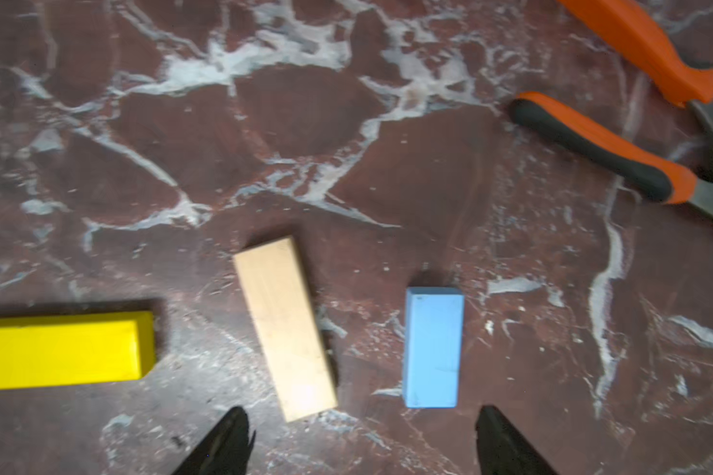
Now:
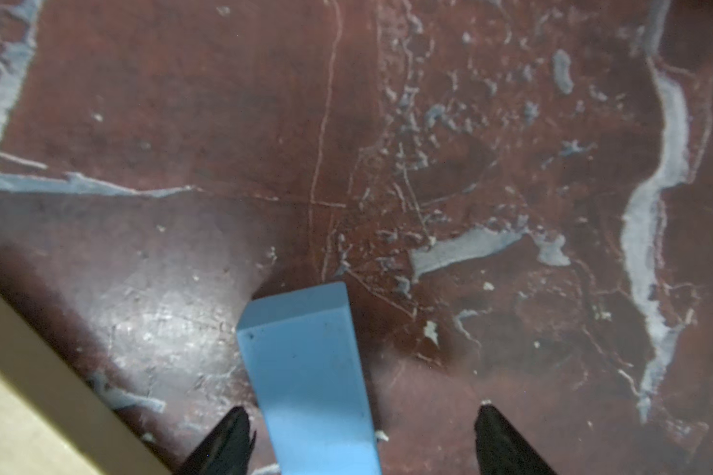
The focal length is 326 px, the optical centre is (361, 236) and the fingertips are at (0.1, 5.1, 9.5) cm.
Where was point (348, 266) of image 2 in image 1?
[457, 281]
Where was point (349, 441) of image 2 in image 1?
[446, 370]
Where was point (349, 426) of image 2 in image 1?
[449, 361]
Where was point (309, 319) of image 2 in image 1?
[446, 296]
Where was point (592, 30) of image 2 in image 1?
[581, 200]
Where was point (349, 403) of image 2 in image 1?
[452, 348]
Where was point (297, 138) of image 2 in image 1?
[450, 216]
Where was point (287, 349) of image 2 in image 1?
[432, 309]
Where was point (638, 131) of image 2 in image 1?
[599, 248]
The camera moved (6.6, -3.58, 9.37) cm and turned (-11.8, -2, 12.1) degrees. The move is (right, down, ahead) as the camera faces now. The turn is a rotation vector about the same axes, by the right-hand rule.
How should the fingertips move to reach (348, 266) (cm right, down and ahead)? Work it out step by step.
In image 1: (457, 281)
Lens distortion: small
With the camera's turn undone = (457, 281) rotated by (11.8, 2, -12.1) degrees = (470, 192)
Disparity in x = 470 − 348 = 122 px
Pixels from centre = 470 − 361 = 109 px
Depth = (focal length × move right − pixels from centre × move ahead) ÷ disparity = (326 × 6.6 − 109 × 9.37) ÷ 122 = (2151.6 − 1021.33) ÷ 122 = 1130.27 ÷ 122 = 9.3 cm
Right of the camera = (x − centre x) × depth ÷ focal length = (348 − 361) × 9.3 ÷ 326 = -0.4 cm
Down from the camera = (y − centre y) × depth ÷ focal length = (266 − 236) × 9.3 ÷ 326 = 0.9 cm
From the fingertips = (right, down, depth) − fingertips = (-0.4, 0.9, 9.3) − (0.1, 5.1, 9.5) = (-0.5, -4.2, -0.2) cm
Between the fingers? no
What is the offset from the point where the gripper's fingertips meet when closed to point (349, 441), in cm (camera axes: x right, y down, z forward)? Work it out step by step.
In image 1: (446, 370)
Lens distortion: small
With the camera's turn undone = (446, 370) rotated by (11.8, 2, -12.1) degrees = (472, 278)
Disparity in y = 278 − 441 = -163 px
Pixels from centre = 278 − 236 = 42 px
Depth = (focal length × move down − pixels from centre × move ahead) ÷ disparity = (326 × (-3.58) − 42 × 9.37) ÷ (-163) = (-1167.08 − 393.54) ÷ (-163) = -1560.62 ÷ (-163) = 9.6 cm
Right of the camera ≈ -0.4 cm
Down from the camera ≈ 5.6 cm
From the fingertips = (right, down, depth) − fingertips = (-0.4, 5.6, 9.6) − (0.1, 5.1, 9.5) = (-0.5, 0.5, 0.1) cm
Between the fingers? yes
